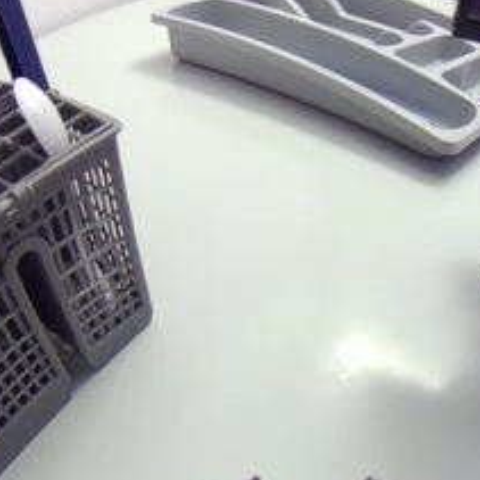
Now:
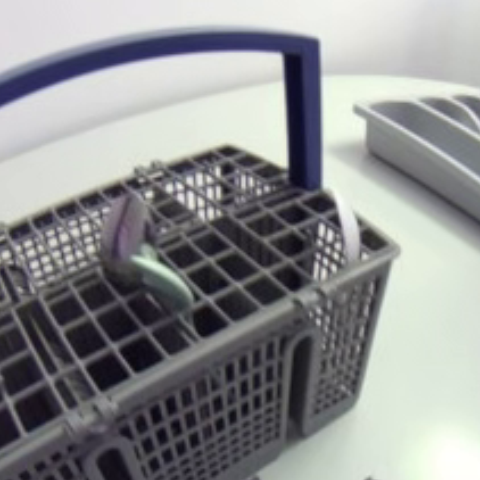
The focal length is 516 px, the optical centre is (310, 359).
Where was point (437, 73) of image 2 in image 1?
out of view
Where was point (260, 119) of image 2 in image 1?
[65, 55]
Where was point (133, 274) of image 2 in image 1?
out of view
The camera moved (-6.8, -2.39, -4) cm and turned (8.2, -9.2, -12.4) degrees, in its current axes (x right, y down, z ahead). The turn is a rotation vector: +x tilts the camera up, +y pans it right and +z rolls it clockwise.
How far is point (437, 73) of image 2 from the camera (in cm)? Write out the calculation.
In image 1: out of view, so can't triangulate
Estimated depth ≈ 101.7 cm
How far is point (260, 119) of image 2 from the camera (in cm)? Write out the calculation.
In image 1: (65, 55)
Lens distortion: too large to triangulate
Estimated depth ≈ 62.8 cm
